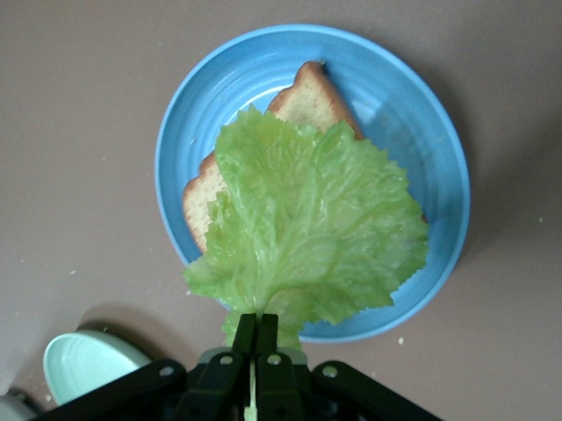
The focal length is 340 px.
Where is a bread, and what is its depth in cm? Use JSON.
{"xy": [313, 103], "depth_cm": 18.4}
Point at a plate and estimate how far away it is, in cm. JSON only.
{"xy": [399, 113], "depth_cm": 18.1}
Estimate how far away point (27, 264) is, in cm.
38.7
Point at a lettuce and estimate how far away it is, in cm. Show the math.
Location: (317, 232)
Edges: (212, 221), (426, 254)
Size in pixels = √((426 - 212)² + (254 - 221)²) = 217 px
True size ≈ 10.7 cm
Depth = focal length × true size / size in pixels = 340 × 10.7 / 217 = 16.8 cm
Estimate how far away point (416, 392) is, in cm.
25.0
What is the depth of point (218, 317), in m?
0.300
